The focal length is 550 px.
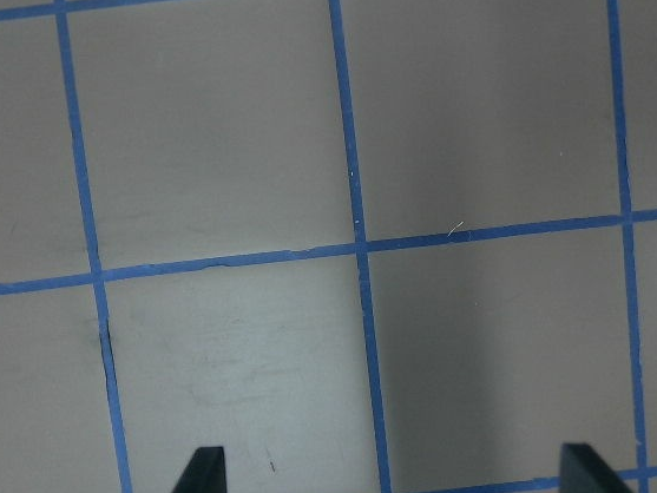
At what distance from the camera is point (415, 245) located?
0.492 meters

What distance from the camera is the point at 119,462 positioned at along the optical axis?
0.511 m

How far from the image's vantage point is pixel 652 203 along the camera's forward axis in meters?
0.483

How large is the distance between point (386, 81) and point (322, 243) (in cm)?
15.4

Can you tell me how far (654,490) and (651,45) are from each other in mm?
408

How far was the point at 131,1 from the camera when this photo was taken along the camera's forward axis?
48.9cm

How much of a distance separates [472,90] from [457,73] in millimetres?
20

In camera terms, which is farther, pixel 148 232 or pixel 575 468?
pixel 148 232

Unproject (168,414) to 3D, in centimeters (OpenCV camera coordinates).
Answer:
(-14.8, 15.6, 50.7)

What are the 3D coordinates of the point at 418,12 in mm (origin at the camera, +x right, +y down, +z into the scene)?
(79, -206, 481)

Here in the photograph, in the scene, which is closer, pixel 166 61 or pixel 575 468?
pixel 575 468

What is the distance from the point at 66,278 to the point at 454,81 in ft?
1.286

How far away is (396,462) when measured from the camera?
0.502 meters

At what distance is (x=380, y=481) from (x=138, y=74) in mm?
430

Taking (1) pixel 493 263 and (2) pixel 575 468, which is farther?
(1) pixel 493 263

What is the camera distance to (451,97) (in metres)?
0.484

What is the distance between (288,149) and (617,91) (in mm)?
297

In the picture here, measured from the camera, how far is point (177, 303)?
1.647 feet

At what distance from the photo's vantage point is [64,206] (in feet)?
1.643

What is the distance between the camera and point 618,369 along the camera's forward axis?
0.491 meters

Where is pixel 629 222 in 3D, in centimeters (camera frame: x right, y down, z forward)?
(27.2, -2.2, 48.4)
